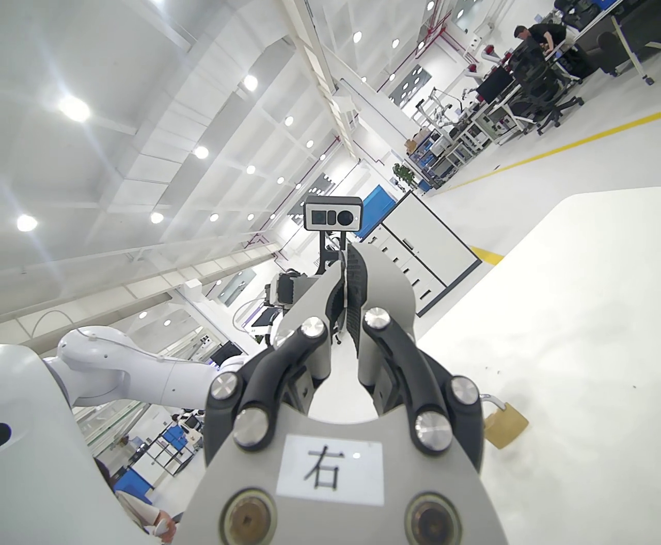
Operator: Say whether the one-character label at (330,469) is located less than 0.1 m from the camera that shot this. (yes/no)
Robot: yes
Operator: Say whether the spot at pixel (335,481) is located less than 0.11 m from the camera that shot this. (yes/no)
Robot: yes
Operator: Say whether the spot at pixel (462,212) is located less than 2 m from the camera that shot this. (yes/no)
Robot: no
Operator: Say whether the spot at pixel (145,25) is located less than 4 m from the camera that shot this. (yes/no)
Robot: yes
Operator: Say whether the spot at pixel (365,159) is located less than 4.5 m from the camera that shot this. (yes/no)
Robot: no
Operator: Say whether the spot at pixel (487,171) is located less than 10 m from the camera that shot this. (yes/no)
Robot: yes
